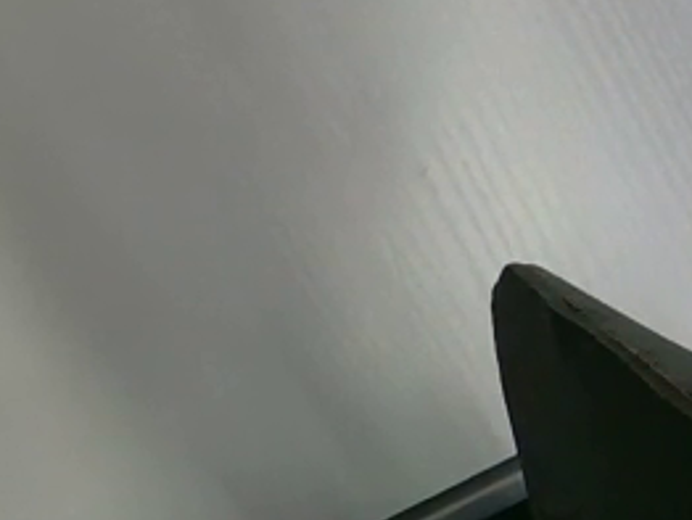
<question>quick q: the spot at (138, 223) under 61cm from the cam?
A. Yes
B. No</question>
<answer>A</answer>
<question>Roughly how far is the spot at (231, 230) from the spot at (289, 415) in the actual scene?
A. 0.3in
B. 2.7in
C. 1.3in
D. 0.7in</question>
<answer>B</answer>
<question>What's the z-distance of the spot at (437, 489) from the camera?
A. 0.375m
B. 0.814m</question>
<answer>A</answer>
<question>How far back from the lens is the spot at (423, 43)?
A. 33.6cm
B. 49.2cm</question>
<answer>A</answer>
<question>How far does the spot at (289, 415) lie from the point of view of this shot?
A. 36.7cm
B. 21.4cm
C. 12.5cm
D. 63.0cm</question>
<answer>A</answer>
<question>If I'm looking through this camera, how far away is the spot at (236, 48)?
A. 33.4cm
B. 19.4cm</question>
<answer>A</answer>
